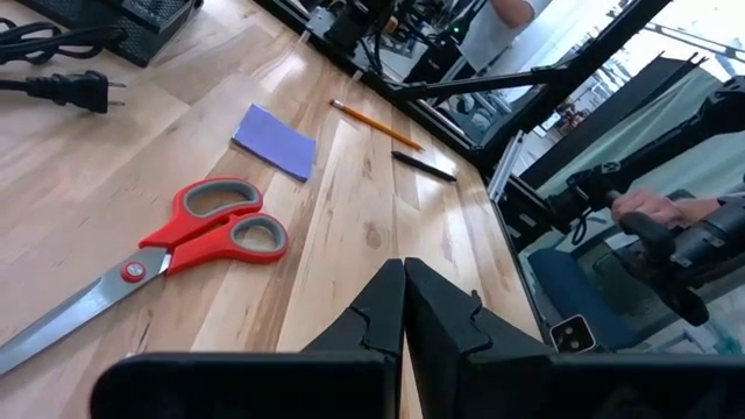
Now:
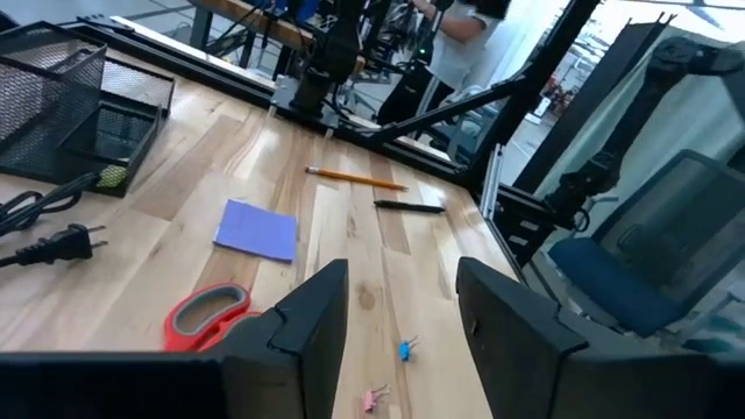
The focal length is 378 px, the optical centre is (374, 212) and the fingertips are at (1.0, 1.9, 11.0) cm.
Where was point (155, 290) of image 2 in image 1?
[167, 165]
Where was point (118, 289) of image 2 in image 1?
[128, 153]
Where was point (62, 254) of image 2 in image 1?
[75, 98]
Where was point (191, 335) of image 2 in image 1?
[200, 218]
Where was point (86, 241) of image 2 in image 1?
[104, 94]
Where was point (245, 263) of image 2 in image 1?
[260, 168]
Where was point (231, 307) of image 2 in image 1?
[243, 204]
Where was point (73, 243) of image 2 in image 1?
[89, 92]
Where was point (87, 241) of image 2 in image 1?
[105, 94]
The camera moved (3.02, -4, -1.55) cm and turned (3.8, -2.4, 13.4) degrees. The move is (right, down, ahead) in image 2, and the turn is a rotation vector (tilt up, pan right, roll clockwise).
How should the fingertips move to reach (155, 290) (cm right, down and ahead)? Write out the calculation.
Match in image 1: (167, 165)
Lens distortion: small
With the camera's turn undone = (167, 165) rotated by (-3.8, 2.4, -13.4) degrees = (185, 237)
Parallax in y = 237 − 290 = -53 px
Pixels from centre = 237 − 212 = 25 px
Depth = (focal length × move down − pixels from centre × move ahead) / parallax = (378 × (-4) − 25 × (-1.55)) / (-53) = (-1512 − (-38.75)) / (-53) = -1473.25 / (-53) = 27.8 cm
Right of the camera ≈ -16.4 cm
Down from the camera ≈ 5.8 cm
Offset = (right, down, depth) − fingertips = (-16.4, 5.8, 27.8) − (1.0, 1.9, 11.0) = (-17.4, 3.9, 16.8) cm
If I closed now, would that point be between the fingertips? no
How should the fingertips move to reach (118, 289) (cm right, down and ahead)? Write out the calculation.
Match in image 1: (128, 153)
Lens distortion: small
With the camera's turn undone = (128, 153) rotated by (-3.8, 2.4, -13.4) degrees = (147, 234)
Parallax in y = 234 − 289 = -55 px
Pixels from centre = 234 − 212 = 22 px
Depth = (focal length × move down − pixels from centre × move ahead) / parallax = (378 × (-4) − 22 × (-1.55)) / (-55) = (-1512 − (-34.1)) / (-55) = -1477.9 / (-55) = 26.9 cm
Right of the camera ≈ -18.5 cm
Down from the camera ≈ 5.5 cm
Offset = (right, down, depth) − fingertips = (-18.5, 5.5, 26.9) − (1.0, 1.9, 11.0) = (-19.5, 3.6, 15.9) cm
If I closed now, would that point be between the fingertips? no
